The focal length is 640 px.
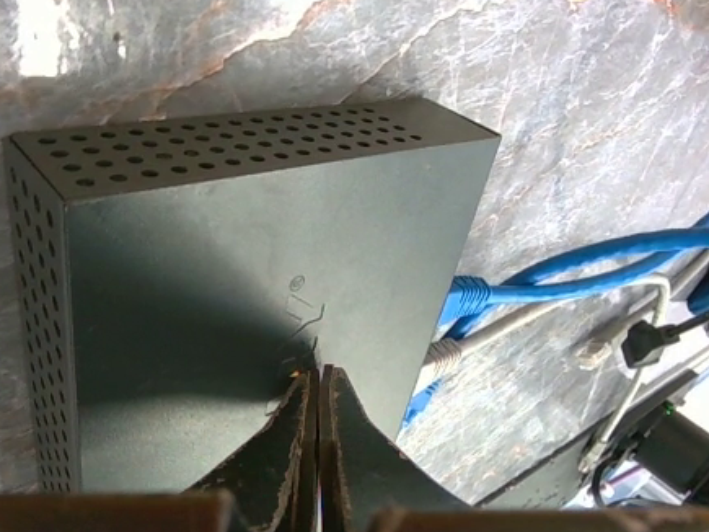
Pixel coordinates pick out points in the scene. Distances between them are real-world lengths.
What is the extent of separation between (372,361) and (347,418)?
54mm

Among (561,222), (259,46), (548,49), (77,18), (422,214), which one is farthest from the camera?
(561,222)

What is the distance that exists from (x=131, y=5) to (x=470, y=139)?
7.3 centimetres

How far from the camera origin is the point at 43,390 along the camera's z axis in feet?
0.38

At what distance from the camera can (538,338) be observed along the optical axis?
1.031 feet

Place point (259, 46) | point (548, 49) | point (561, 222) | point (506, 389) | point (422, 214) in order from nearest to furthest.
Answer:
point (259, 46), point (422, 214), point (548, 49), point (561, 222), point (506, 389)

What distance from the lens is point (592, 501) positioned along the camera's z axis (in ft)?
1.99

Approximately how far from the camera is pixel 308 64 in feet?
0.44

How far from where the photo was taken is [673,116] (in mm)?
278

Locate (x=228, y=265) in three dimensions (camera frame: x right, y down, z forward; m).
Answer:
(-0.022, 0.000, 0.111)

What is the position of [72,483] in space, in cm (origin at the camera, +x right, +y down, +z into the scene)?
(-5.4, 4.2, 11.7)

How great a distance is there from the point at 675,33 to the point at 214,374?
21.0cm

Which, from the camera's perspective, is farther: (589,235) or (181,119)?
(589,235)

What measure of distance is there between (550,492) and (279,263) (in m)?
0.47

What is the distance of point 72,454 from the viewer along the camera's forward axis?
0.365 feet

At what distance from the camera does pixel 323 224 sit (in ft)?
0.40

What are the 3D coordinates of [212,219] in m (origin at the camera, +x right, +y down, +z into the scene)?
(-0.023, -0.007, 0.103)

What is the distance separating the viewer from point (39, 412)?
4.81 inches

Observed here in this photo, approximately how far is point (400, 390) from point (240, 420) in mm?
61

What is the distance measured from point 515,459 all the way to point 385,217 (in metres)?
0.32

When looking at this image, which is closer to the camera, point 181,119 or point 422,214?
point 181,119

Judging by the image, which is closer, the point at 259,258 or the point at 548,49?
the point at 259,258

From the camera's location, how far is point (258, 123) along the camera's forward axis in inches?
4.97
